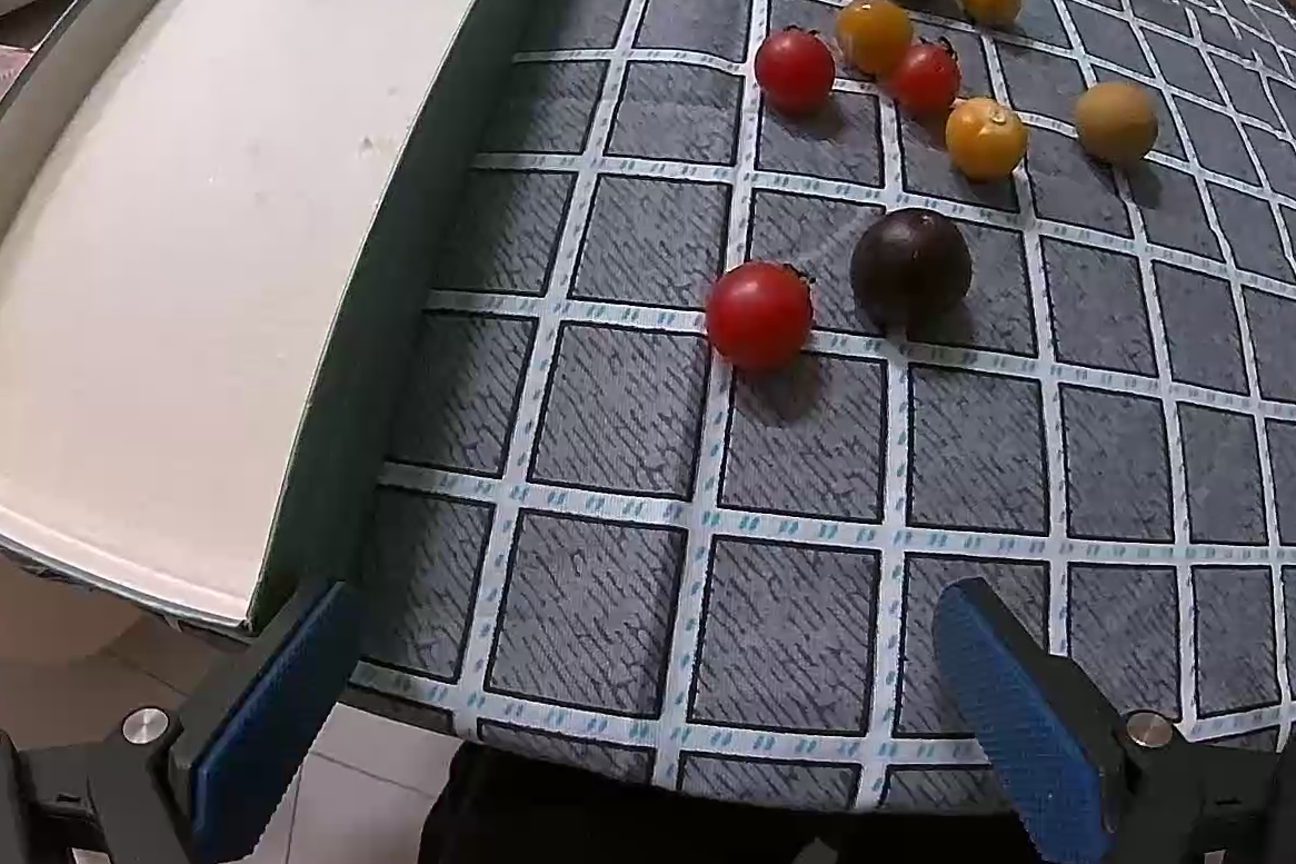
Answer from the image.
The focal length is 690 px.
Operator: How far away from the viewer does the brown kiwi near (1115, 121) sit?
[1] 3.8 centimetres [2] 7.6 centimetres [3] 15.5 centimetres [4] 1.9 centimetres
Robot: [3]
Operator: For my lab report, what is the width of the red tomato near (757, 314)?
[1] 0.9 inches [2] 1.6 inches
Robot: [1]
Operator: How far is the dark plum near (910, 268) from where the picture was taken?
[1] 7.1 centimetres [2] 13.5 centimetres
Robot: [2]
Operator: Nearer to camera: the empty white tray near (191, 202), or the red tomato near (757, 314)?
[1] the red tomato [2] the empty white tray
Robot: [1]
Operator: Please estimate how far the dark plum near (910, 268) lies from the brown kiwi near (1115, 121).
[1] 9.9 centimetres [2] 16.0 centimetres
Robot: [1]
